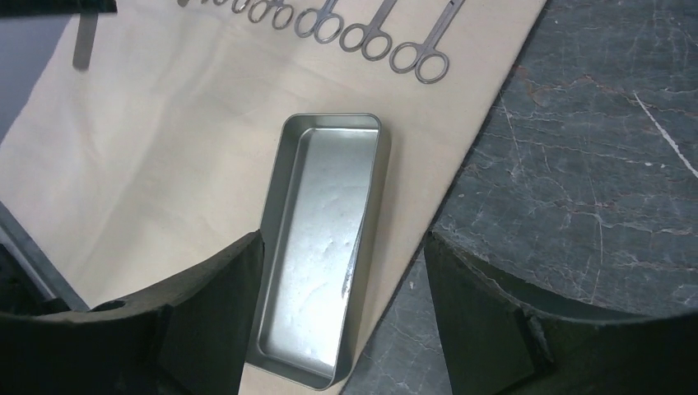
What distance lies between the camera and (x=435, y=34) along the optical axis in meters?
0.294

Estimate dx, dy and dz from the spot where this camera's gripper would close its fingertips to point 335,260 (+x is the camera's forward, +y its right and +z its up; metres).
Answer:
(0.134, -0.008, -0.032)

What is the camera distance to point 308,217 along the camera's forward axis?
302 millimetres

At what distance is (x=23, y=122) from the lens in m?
0.514

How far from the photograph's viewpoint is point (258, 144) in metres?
0.339

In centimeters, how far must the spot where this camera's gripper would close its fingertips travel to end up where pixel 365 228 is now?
11.9

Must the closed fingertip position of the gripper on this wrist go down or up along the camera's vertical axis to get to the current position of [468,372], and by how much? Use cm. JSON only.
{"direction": "down", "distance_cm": 3.0}

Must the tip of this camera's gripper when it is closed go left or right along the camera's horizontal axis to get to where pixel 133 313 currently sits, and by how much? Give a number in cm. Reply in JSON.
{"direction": "left", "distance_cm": 3.7}

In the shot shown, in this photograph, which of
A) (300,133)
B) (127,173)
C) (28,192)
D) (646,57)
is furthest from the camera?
(28,192)

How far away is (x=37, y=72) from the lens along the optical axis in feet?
1.888

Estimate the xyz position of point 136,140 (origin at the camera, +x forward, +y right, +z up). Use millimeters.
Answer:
(408, -243, 68)

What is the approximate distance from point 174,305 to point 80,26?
0.623 metres

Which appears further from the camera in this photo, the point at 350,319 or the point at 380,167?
the point at 380,167

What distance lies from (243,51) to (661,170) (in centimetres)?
36.9

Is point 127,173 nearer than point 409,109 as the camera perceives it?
No

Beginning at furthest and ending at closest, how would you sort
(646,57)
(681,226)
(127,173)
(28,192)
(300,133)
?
(28,192) > (127,173) > (300,133) > (646,57) > (681,226)

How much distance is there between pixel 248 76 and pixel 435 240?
30.1 centimetres

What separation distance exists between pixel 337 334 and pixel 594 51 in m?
0.276

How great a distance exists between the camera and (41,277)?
0.424 metres

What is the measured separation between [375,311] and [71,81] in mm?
525

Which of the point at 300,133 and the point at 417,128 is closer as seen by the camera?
the point at 417,128

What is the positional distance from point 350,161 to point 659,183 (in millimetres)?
207

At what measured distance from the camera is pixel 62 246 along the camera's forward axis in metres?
0.419

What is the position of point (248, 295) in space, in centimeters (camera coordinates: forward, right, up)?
(12.3, -3.4, -3.4)

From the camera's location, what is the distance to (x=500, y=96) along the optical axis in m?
0.265

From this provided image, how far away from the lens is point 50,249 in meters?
0.426

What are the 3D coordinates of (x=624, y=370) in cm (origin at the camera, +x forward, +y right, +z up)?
(4.7, 3.7, -2.3)
